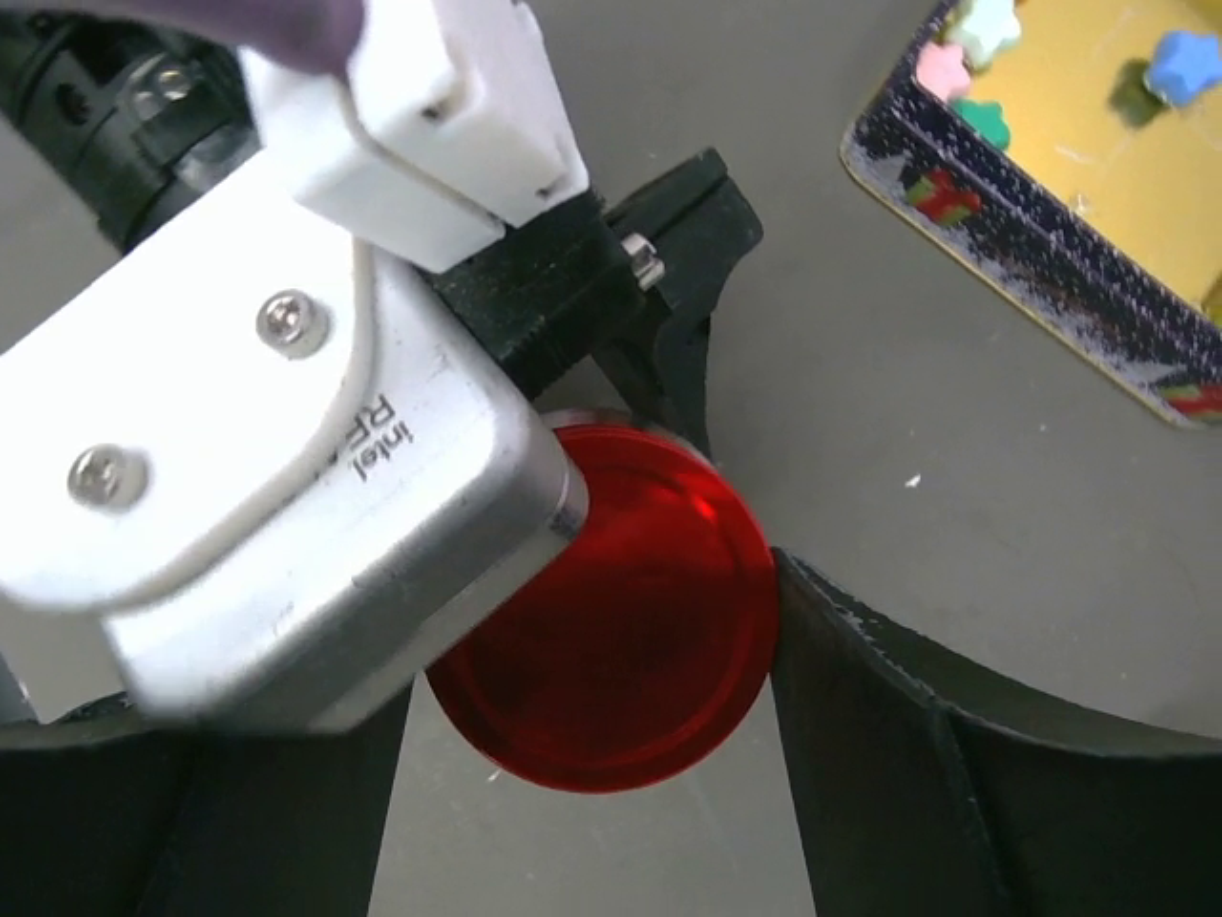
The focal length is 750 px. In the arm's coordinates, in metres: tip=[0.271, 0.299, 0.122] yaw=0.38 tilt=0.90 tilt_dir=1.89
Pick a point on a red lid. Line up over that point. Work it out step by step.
Red lid: at (621, 667)
Spot straight below the gripper: (592, 566)
Offset right in the picture ≈ 0.004 m
Offset up in the picture ≈ -0.015 m
Picture right, in the arm's axes = (cos(yaw), sin(yaw)) = (cos(0.38), sin(0.38)) = (0.929, 0.371)
Picture up, in the arm's axes = (-sin(yaw), cos(yaw)) = (-0.371, 0.929)
Move = offset right · picture right + offset up · picture up = 0.004 · (0.929, 0.371) + (-0.015) · (-0.371, 0.929) = (0.009, -0.012) m
Goal = tip + move = (0.271, 0.299) + (0.009, -0.012) = (0.280, 0.287) m
Distance to move = √(0.009² + (-0.012)²) = 0.015 m
Already lined up (within 0.02 m)? 0.015 < 0.02, so yes
